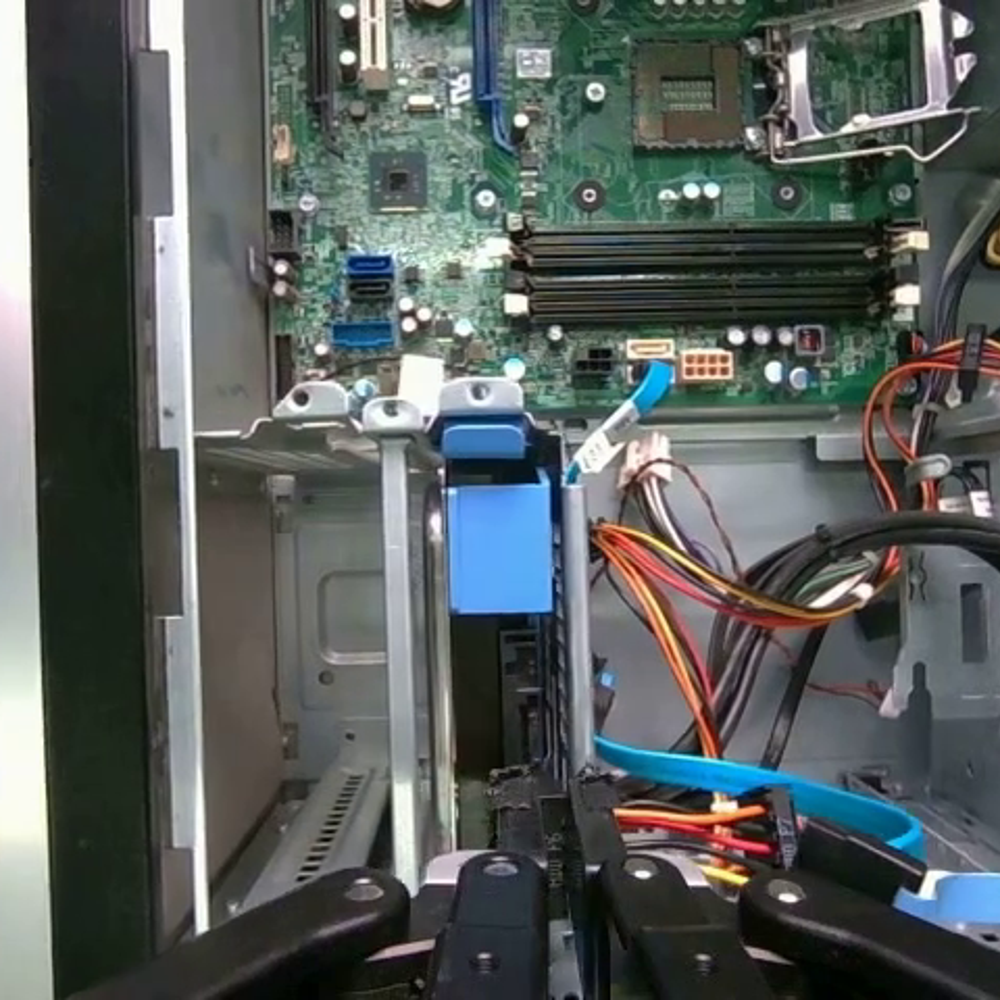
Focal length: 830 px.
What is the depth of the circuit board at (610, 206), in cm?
31.3
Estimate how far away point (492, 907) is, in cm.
10.4
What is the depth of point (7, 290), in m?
0.322
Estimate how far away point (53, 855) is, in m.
0.149
